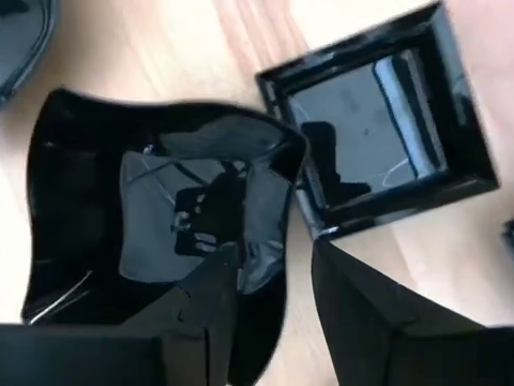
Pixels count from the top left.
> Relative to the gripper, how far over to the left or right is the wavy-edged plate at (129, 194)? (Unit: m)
Approximately 0.050 m left.
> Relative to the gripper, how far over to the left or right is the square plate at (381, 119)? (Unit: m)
Approximately 0.040 m right.
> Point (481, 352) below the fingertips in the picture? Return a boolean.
True.
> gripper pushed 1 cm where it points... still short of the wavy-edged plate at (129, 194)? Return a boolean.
True
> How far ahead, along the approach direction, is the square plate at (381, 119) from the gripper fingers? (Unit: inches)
Close to 1.1 in.
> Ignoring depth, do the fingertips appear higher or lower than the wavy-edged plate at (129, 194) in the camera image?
The fingertips are lower in the camera image.
